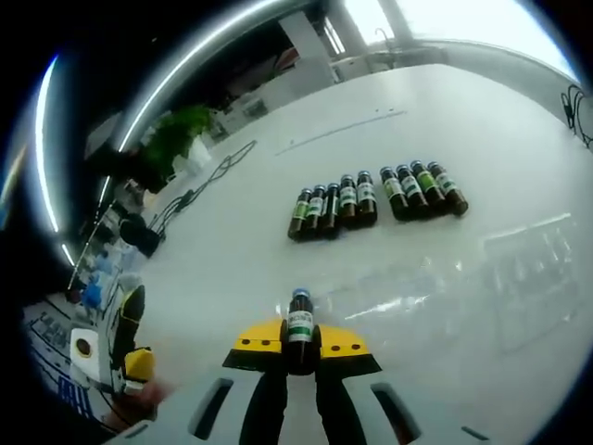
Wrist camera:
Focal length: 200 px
what is distance of the white table at (232, 269) to the camera
Roughly is fine. Answer in a sentence.
Answer: The camera depth at the white table at (232, 269) is 23 cm.
In this picture, how far from the camera is the point at (217, 253)? Roughly is fine. Answer in a sentence.
Answer: The depth of the point at (217, 253) is 27 cm.
The point at (205, 311) is how far from the camera? Roughly is fine. Answer in a sentence.
Answer: The distance from the camera to the point at (205, 311) is 21 cm.
What's the camera depth reading for the point at (245, 345)? Roughly is fine. Answer in a sentence.
Answer: As far as I can tell, the point at (245, 345) is 8 cm from the camera.
What's the range from the camera to the point at (179, 223)? Roughly is fine. Answer in a sentence.
Answer: Seen from the camera, the point at (179, 223) lies at a depth of 46 cm.
How far from the camera would you say the point at (210, 183) is? Roughly is fine. Answer in a sentence.
Answer: Along the camera's viewing axis, the point at (210, 183) is 53 cm out.
Estimate the distance that separates the point at (391, 94) and the white table at (232, 269). Roughly is fine. Answer in a sentence.
Answer: A straight line from the point at (391, 94) to the white table at (232, 269) would be 54 cm long.
Tell me the distance between the camera and the point at (315, 260). Roughly is fine. Answer in a sentence.
Answer: The point at (315, 260) lies at roughly 19 cm from the camera.
